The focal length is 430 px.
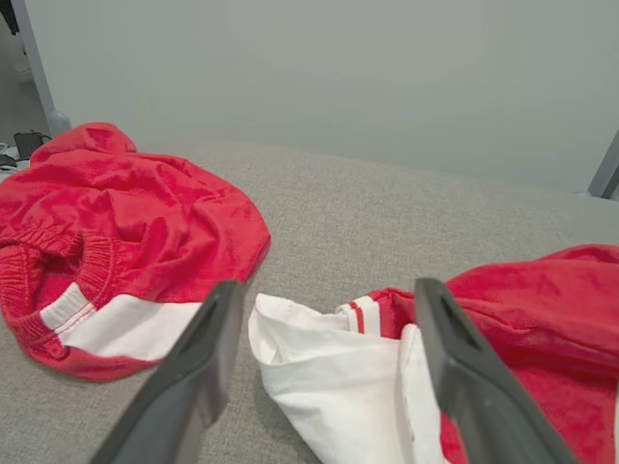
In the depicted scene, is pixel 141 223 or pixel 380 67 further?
pixel 380 67

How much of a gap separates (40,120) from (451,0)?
52.62 inches

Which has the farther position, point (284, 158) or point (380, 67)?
point (380, 67)

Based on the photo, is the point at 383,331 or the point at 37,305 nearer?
the point at 383,331

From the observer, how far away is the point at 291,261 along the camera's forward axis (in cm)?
31.2

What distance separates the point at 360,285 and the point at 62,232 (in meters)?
0.208

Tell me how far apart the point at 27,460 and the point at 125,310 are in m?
0.082

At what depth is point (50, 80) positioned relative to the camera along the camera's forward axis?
817mm

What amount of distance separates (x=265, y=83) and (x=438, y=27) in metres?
0.281

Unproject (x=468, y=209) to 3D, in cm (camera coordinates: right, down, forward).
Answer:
(14.6, -2.0, 38.8)

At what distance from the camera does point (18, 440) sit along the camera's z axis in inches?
8.23

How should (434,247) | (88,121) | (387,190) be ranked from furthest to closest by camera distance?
(88,121) → (387,190) → (434,247)

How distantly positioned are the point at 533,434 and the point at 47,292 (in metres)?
0.302

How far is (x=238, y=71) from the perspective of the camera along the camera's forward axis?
0.725 m

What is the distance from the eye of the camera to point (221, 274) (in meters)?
0.268

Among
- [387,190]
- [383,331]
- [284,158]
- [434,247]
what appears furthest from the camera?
[284,158]

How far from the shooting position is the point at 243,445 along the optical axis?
20.5 centimetres

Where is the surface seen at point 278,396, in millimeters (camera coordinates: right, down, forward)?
(-14, 73, 188)

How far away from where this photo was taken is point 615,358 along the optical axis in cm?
17.8

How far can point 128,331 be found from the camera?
23.7 cm

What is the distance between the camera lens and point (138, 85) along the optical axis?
30.72 inches

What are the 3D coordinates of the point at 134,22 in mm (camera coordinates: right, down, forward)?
(-277, -333, 718)

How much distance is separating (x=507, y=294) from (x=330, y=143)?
1.862 feet
